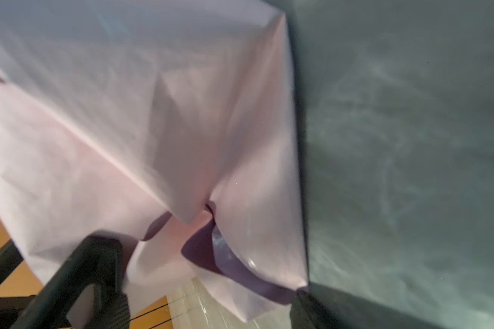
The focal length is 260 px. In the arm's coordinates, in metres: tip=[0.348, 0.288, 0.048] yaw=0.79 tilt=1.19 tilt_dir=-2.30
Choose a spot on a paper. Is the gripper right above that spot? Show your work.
Paper: at (102, 70)
Spot straight below the gripper: (207, 305)
Error right in the image ≈ -0.005 m
Error up in the image ≈ 0.079 m
Image right, in the arm's axes = (cos(yaw), sin(yaw)) = (cos(0.79), sin(0.79)) = (0.704, 0.710)
Image up, in the arm's axes = (-sin(yaw), cos(yaw)) = (-0.710, 0.704)
Move = error right · image right + error up · image up = -0.005 · (0.704, 0.710) + 0.079 · (-0.710, 0.704) = (-0.060, 0.052) m
Goal = tip + move = (0.348, 0.288) + (-0.060, 0.052) = (0.288, 0.340) m
Length of the move = √((-0.060)² + 0.052²) = 0.079 m
Lined up (within 0.02 m)? 0.079 ≥ 0.02, so no
